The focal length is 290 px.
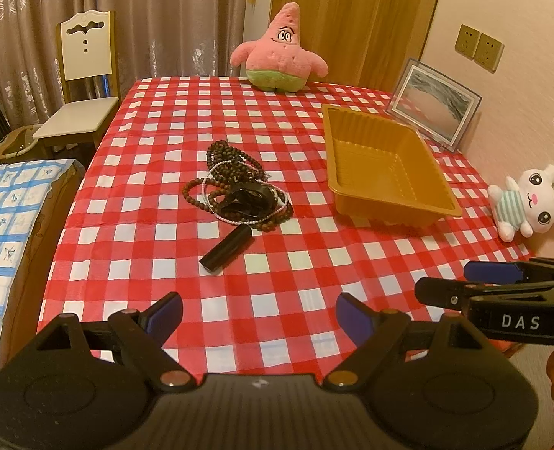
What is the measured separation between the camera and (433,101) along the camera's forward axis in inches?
23.24

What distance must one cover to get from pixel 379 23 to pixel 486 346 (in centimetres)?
87.6

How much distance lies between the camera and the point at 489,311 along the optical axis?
11.8 cm

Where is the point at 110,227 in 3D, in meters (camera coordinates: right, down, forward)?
(-0.216, 0.003, 0.326)

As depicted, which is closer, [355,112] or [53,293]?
[53,293]

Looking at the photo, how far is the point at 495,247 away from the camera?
412 mm

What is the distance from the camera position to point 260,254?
0.342 metres

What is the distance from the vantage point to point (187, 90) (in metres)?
0.626

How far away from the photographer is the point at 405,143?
1.743 feet

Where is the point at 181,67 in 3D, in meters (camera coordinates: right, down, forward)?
(-0.534, -0.899, 1.384)

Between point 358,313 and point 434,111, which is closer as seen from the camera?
point 358,313

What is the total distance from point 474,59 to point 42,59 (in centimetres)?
203.7

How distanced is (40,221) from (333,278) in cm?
82.3

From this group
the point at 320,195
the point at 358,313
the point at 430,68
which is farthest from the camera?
the point at 430,68

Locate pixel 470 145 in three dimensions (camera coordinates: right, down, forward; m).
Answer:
(0.514, -0.208, 0.608)

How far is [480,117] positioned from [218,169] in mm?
657

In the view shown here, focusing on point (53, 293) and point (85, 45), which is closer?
point (53, 293)

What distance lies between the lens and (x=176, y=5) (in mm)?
1109

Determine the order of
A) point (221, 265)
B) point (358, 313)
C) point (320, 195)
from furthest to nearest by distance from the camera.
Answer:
point (320, 195)
point (221, 265)
point (358, 313)

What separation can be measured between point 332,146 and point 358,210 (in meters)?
0.104

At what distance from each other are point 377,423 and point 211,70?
1704 mm

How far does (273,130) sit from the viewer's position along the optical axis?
0.543 metres

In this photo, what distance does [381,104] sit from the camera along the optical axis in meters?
0.735
